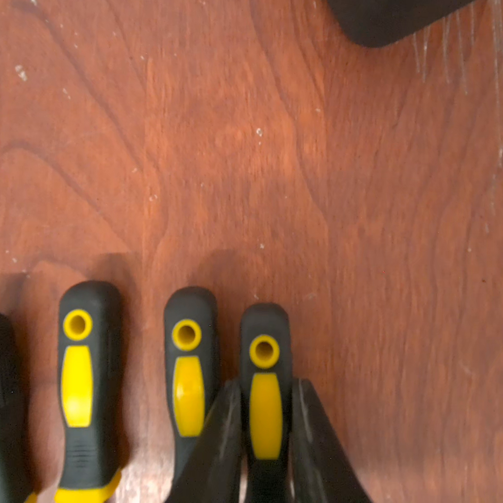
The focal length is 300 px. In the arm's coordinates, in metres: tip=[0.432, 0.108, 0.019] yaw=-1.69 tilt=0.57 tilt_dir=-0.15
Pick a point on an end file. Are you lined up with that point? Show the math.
End file: at (265, 411)
Where the gripper would land: (275, 403)
Gap right in the picture ≈ -0.003 m
Gap up in the picture ≈ 0.003 m
Picture right, in the arm's axes = (cos(yaw), sin(yaw)) = (cos(-1.69), sin(-1.69)) = (-0.119, -0.993)
Picture up, in the arm's axes = (-sin(yaw), cos(yaw)) = (0.993, -0.119)
Move = gap right × picture right + gap up × picture up = -0.003 × (-0.119, -0.993) + 0.003 × (0.993, -0.119) = (0.003, 0.003) m
New position = tip + move = (0.432, 0.108) + (0.003, 0.003) = (0.435, 0.111) m
Distance to move = √(0.003² + 0.003²) = 0.004 m
Lined up (within 0.02 m)? 0.004 < 0.02, so yes
